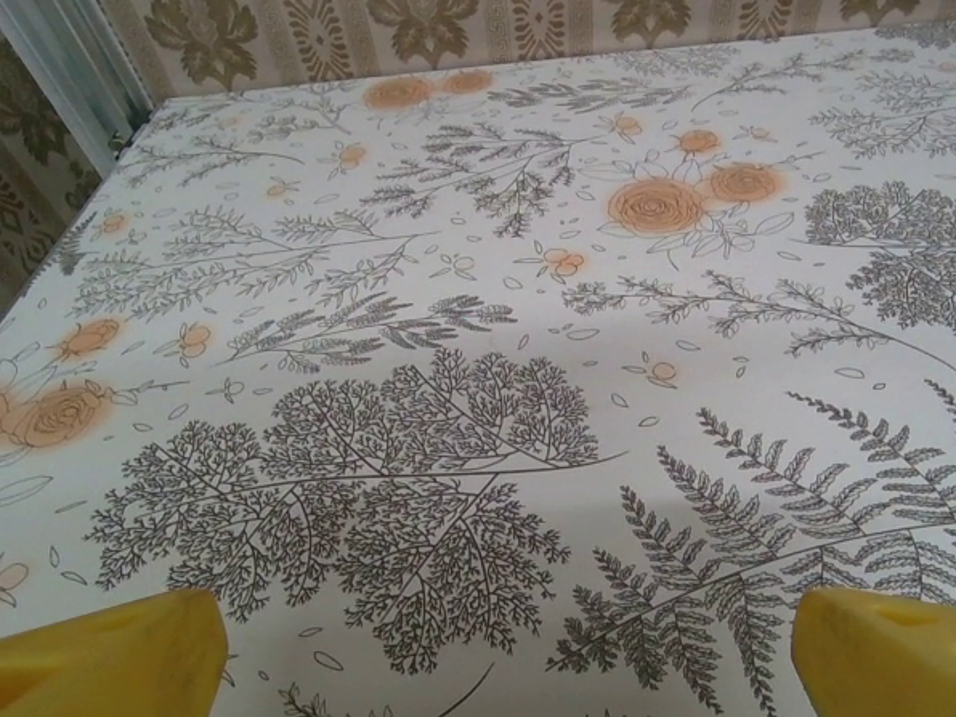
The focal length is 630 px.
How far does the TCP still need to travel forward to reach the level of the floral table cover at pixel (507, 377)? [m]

0.123 m

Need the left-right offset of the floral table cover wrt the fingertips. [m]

0.006 m to the left

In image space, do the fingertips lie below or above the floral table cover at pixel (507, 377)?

below

